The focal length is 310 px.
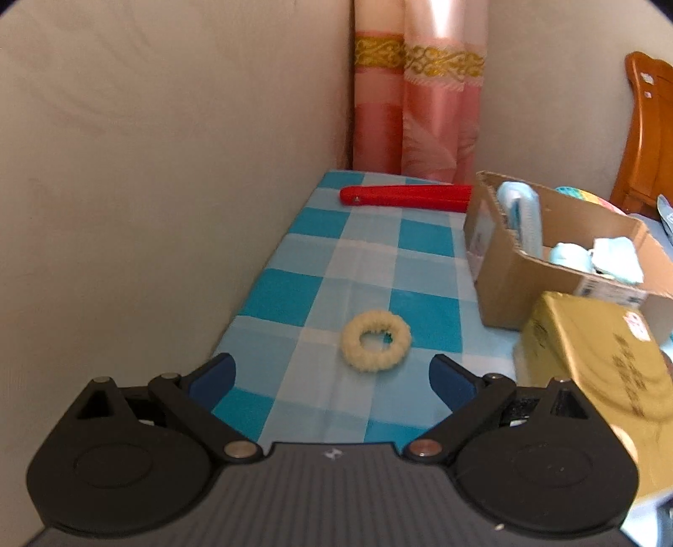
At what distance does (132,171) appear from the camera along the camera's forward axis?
0.353 feet

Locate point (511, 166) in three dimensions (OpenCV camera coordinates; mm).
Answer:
(639, -414, 937)

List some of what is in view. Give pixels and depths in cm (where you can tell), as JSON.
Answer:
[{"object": "fluffy cream hair ring", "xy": [375, 346]}, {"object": "blue checked tablecloth", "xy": [295, 294], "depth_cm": 24.1}, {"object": "red folded fan", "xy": [406, 196], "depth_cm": 34.5}]

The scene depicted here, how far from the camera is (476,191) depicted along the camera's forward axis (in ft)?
0.85

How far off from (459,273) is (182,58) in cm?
25.9

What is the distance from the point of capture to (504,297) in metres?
0.19

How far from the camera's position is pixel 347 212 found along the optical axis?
339mm

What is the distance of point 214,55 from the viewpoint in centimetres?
13.4

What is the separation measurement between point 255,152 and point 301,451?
212mm

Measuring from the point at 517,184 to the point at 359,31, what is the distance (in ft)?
1.33

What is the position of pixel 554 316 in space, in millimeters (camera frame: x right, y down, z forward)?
(122, 19, 141)

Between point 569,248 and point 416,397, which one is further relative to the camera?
point 569,248

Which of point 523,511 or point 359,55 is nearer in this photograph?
point 523,511

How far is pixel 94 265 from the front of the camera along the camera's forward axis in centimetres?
9.7

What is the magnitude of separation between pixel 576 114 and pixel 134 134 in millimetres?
1242

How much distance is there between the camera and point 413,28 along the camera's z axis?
341mm

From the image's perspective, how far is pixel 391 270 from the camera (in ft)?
0.86

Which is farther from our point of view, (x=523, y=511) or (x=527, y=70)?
(x=527, y=70)
